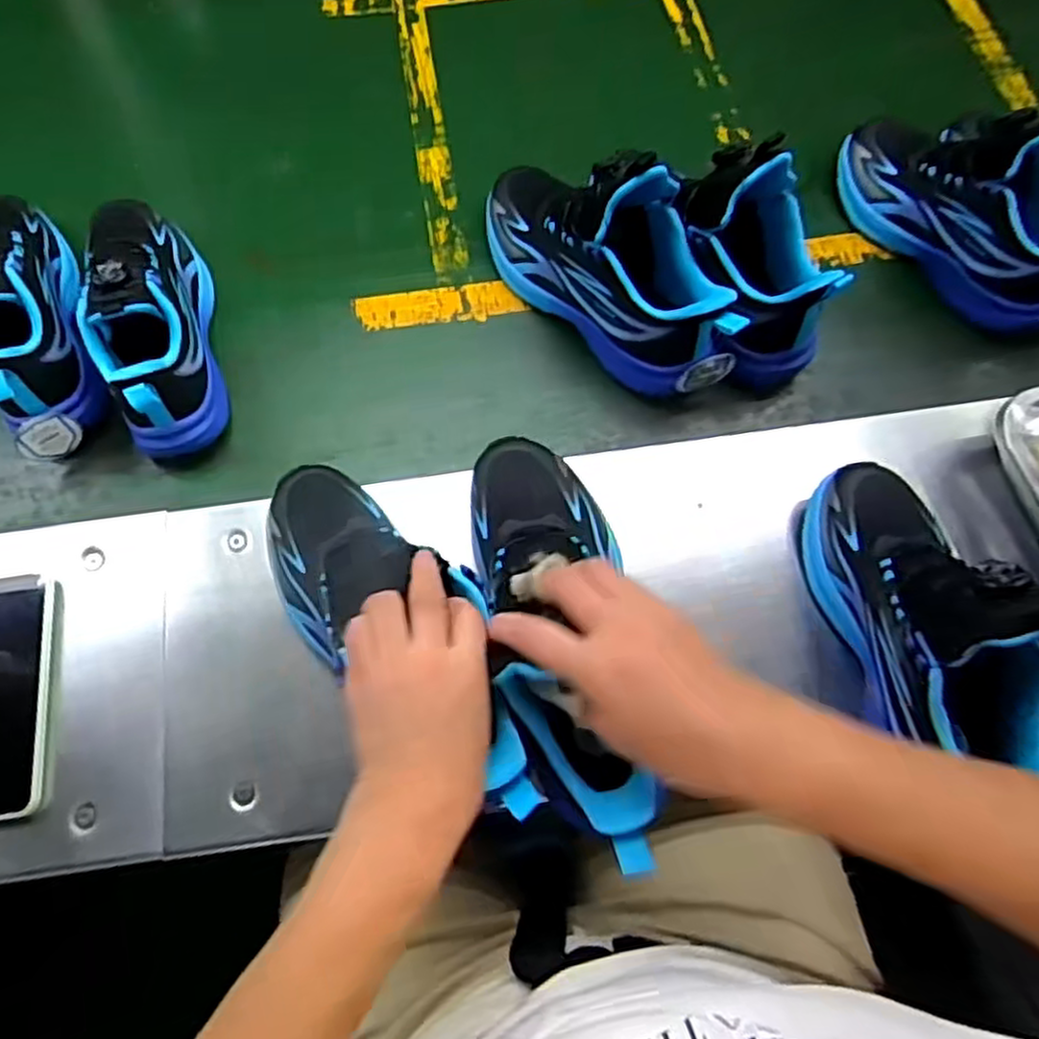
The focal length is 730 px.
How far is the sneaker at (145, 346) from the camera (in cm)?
59.4
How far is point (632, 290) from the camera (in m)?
0.534
